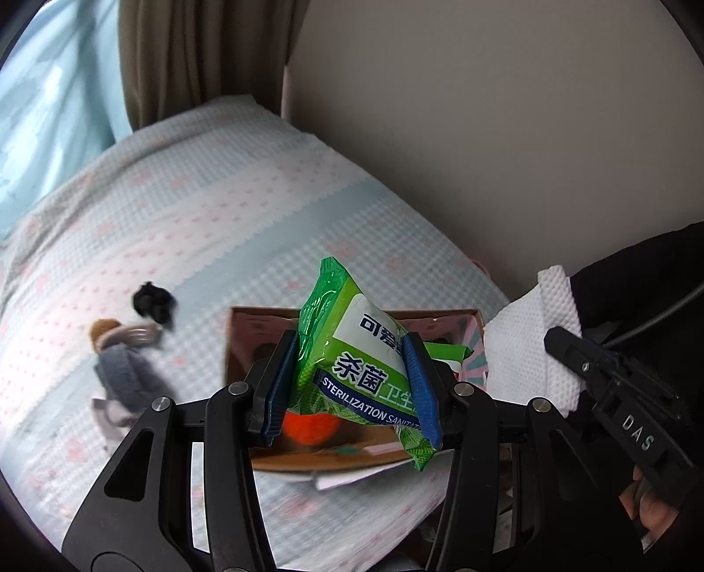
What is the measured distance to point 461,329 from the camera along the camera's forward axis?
371mm

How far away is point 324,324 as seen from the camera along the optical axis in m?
0.10

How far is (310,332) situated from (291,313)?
201mm

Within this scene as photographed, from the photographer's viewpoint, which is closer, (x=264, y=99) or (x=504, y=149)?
(x=504, y=149)

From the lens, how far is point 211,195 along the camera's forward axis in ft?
1.59

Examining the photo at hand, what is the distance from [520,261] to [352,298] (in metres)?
0.64

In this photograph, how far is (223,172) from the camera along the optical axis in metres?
0.52

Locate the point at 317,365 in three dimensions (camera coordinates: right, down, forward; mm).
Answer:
(-13, 34, 92)

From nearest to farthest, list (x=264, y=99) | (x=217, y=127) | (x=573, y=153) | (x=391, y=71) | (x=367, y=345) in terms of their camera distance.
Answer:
(x=367, y=345) → (x=573, y=153) → (x=391, y=71) → (x=217, y=127) → (x=264, y=99)

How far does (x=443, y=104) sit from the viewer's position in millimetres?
512

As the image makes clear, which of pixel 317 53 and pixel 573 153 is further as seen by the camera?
pixel 317 53

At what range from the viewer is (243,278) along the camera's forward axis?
1.353ft

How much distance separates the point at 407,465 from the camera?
301 mm

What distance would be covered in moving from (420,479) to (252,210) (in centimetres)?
53.6

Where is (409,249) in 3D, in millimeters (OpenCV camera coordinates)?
(109, -40, 515)

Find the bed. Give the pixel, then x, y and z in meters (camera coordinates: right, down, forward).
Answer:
(220, 198), at (-0.264, -0.144, 0.484)

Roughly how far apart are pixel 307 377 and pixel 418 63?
26.40 inches

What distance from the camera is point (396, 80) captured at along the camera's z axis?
54.8 centimetres
